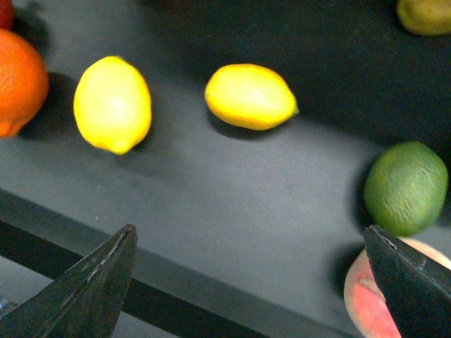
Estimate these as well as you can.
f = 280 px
Q1. How much distance lies between the lemon at column 111, row 98 and the red fruit at column 365, row 320, point to point in millimetres?
A1. ~265 millimeters

Q2. With the gripper opened to 30 millimeters, will the lemon at column 111, row 98 fit between the fingers?
A2. no

Q3. Looking at this photo, what's the depth of the red fruit at column 365, row 320 in millimetres?
A3. ~201 millimeters

